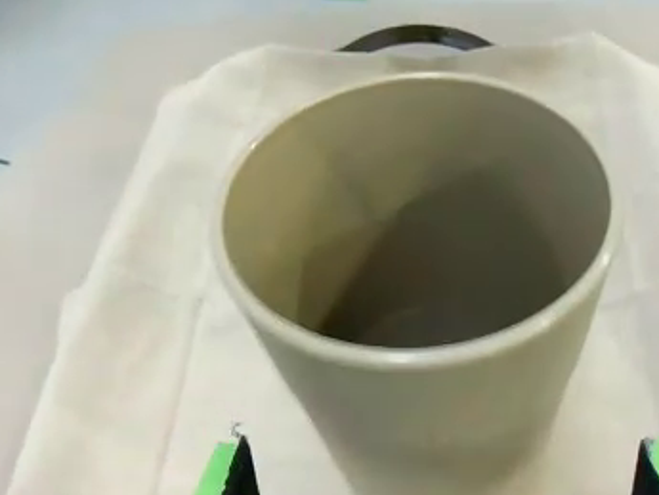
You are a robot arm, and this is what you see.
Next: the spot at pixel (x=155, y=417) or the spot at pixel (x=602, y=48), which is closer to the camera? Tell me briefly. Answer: The spot at pixel (x=155, y=417) is in front.
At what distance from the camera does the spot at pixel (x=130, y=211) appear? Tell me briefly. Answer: Roughly 16.1 inches.
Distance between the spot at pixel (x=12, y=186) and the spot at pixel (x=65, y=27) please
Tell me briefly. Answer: Straight line: 102.1 inches.
